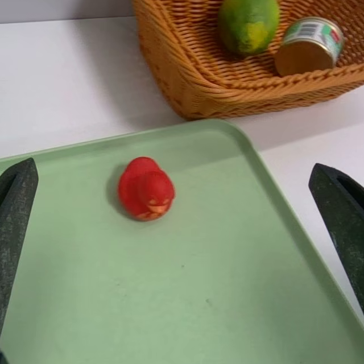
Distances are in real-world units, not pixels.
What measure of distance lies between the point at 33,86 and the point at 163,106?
0.421 ft

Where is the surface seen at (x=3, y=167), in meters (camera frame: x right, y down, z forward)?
(-0.139, -0.011, 0.273)

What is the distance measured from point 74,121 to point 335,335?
286 millimetres

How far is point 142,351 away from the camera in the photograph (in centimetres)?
24.8

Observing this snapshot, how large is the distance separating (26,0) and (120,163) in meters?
0.192

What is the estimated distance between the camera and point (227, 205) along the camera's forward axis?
1.101 ft

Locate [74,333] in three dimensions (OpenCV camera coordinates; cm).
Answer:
(-7.2, 10.1, 23.8)

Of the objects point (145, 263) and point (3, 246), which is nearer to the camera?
point (3, 246)

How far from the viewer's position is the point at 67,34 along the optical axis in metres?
0.380

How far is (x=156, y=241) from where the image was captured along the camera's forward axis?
293 millimetres

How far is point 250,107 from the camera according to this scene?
1.266ft

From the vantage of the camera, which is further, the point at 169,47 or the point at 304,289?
the point at 304,289

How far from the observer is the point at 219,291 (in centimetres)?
29.1

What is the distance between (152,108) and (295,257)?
19.3 cm

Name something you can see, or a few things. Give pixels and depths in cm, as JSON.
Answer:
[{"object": "green tray", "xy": [99, 317], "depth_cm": 24.9}]

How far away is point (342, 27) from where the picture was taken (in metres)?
0.462

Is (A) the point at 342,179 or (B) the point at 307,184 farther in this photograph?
(B) the point at 307,184

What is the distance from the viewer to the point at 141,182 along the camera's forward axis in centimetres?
27.4
